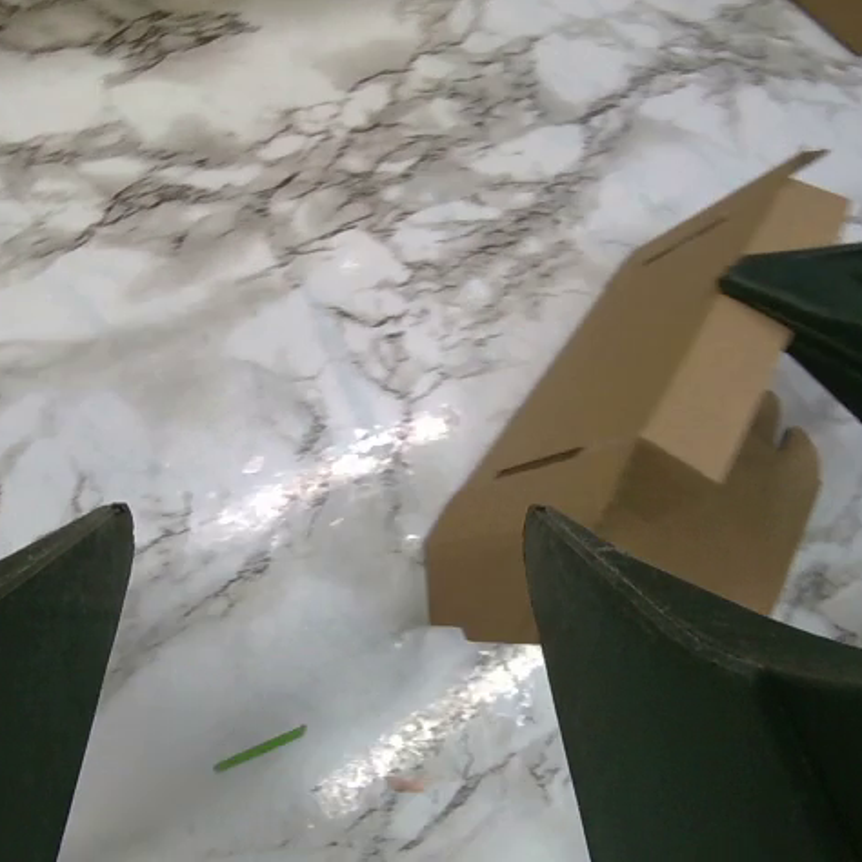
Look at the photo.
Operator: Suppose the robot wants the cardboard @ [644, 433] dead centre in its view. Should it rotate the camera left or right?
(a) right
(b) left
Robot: (a) right
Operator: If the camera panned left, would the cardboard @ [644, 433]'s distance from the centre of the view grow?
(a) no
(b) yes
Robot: (b) yes
